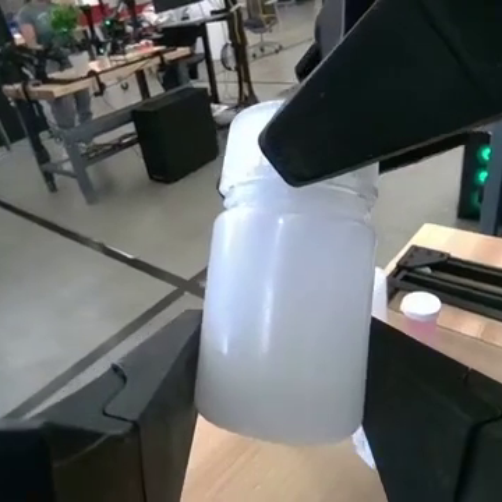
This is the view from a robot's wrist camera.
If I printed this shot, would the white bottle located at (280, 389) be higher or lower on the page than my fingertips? In the shot, the white bottle located at (280, 389) appears lower than the fingertips.
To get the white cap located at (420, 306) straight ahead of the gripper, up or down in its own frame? In the gripper's frame, pointing straight at the white cap located at (420, 306) requires the gripper to move down.
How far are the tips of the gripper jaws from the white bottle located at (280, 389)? 2.8 centimeters.
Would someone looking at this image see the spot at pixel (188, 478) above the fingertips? No.
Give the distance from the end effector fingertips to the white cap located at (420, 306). The white cap located at (420, 306) is 25.0 centimeters away.
